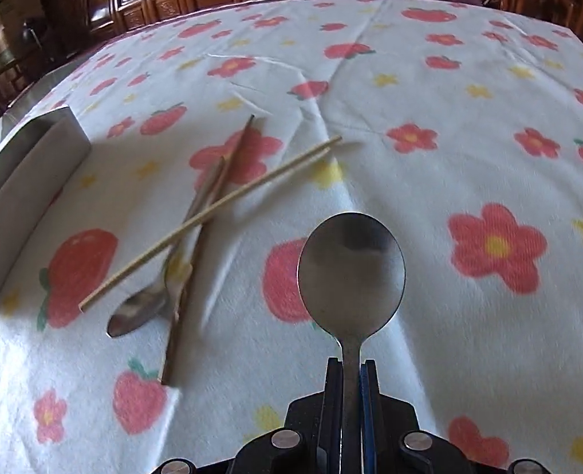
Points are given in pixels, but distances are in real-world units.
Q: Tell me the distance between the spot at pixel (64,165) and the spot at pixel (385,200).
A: 300mm
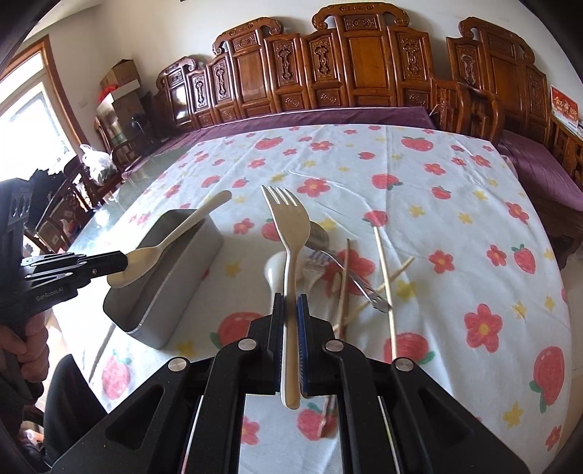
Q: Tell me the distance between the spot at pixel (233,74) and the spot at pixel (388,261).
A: 1507mm
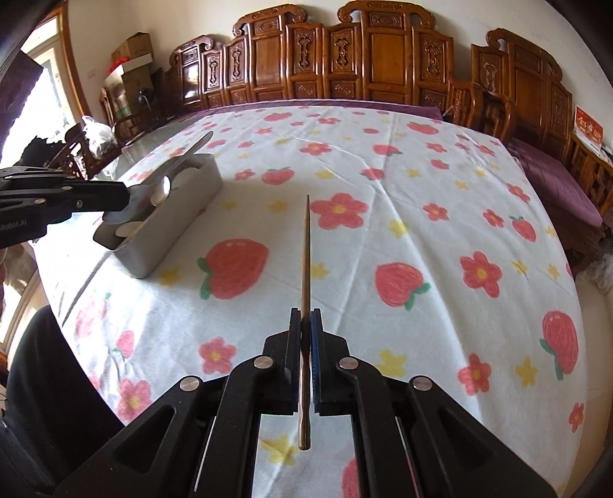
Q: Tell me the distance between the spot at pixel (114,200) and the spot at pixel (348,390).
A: 172mm
